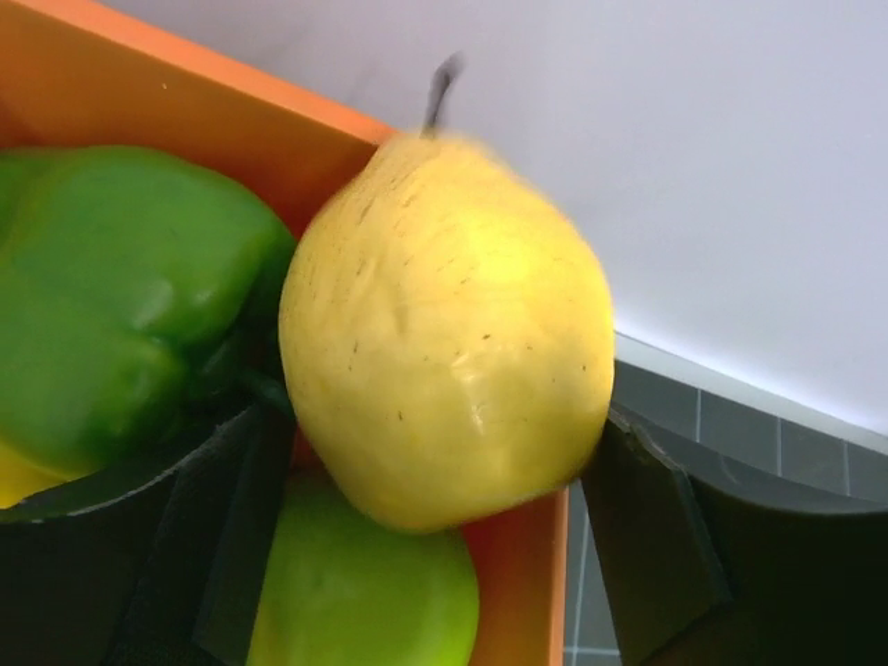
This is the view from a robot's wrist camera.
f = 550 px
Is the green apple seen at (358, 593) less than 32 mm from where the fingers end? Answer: no
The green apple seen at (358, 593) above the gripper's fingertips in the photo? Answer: no
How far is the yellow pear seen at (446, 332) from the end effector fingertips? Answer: 0.05 m
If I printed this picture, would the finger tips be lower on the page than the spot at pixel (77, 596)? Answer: no
